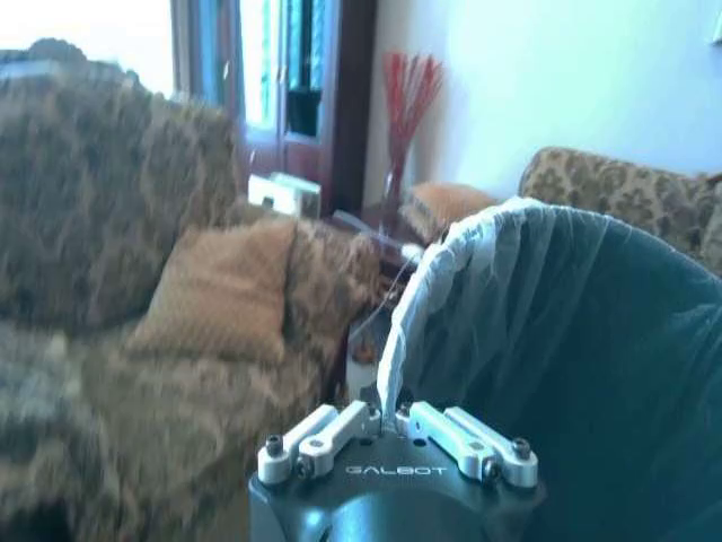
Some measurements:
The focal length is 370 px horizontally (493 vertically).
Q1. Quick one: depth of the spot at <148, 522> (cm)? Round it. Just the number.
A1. 72

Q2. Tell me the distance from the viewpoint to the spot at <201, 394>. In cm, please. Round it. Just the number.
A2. 95

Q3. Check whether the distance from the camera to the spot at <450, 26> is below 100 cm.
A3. No.

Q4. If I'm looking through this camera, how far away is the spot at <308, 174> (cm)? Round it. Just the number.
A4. 254

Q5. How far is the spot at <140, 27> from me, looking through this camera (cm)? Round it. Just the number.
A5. 293

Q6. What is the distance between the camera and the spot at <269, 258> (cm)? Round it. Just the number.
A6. 116

